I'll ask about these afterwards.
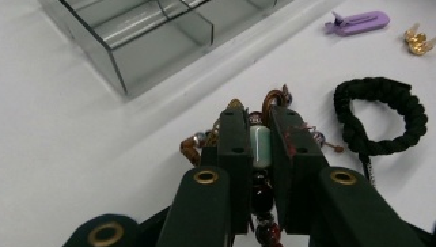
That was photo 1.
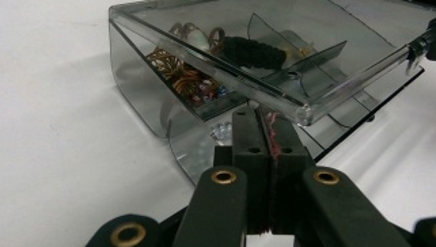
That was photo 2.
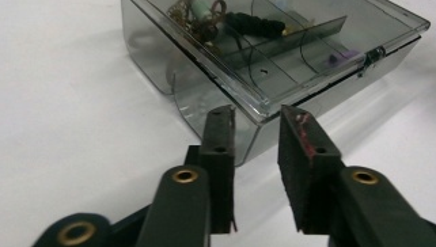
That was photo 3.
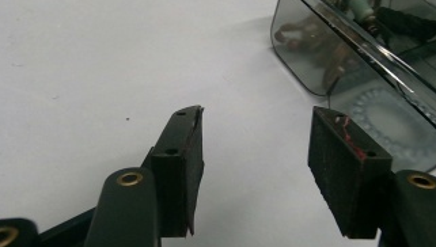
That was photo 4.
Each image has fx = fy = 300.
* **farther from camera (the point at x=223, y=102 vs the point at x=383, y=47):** point at x=223, y=102
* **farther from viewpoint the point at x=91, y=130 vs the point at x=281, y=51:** point at x=281, y=51
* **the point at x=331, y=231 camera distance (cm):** 13.3
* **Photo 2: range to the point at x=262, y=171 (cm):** 8.0
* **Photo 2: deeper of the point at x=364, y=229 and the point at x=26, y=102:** point at x=26, y=102
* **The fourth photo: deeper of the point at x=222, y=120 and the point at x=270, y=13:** point at x=270, y=13
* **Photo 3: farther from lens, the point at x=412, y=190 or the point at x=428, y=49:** point at x=428, y=49
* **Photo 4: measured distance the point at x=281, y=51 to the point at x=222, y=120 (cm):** 6.5
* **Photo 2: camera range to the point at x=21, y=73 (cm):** 17.2
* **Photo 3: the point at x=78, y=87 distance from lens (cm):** 17.7
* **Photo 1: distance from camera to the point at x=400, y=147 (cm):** 13.9
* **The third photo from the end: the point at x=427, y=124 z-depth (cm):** 24.6
